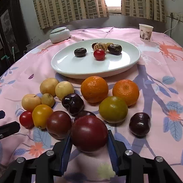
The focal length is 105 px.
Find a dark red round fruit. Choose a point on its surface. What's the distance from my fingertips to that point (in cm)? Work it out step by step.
Where the fingertips would meet: at (90, 135), depth ≈ 12.9 cm
Dark red round fruit: at (89, 131), depth ≈ 10.1 cm
Ahead = object depth − fingertip depth = 10.1 − 12.9 = -2.8 cm
Right of the fingertips ≈ -0.2 cm
Down from the fingertips ≈ -1.2 cm
Straight-line distance = √(ahead² + right² + down²) = √((-2.8)² + (-0.2)² + (-1.2)²) = 3.1 cm
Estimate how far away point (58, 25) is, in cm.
104.0
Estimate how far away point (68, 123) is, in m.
0.135
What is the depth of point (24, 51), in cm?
116.3
